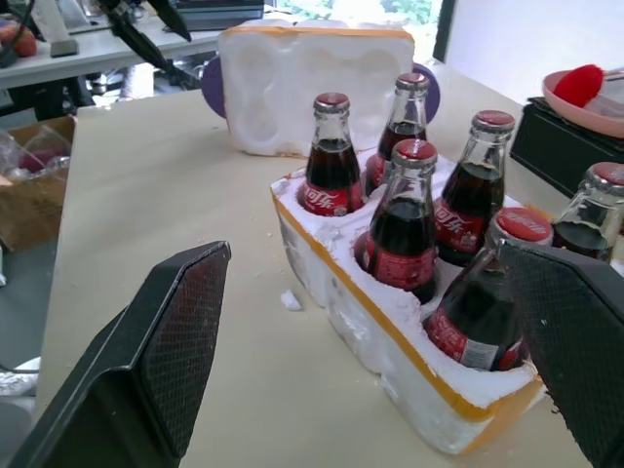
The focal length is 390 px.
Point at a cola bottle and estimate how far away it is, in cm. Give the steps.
Pixel: (473, 194)
Edges: (450, 175), (502, 199)
Size in pixels = sqrt((502 - 450)^2 + (199 - 175)^2) = 57 px
Real size ≈ 4.1 cm
Depth = focal length * real size / size in pixels = 390 * 4.1 / 57 = 28.1 cm
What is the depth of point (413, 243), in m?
0.245
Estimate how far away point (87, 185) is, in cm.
54.5
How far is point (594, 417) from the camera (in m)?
0.066
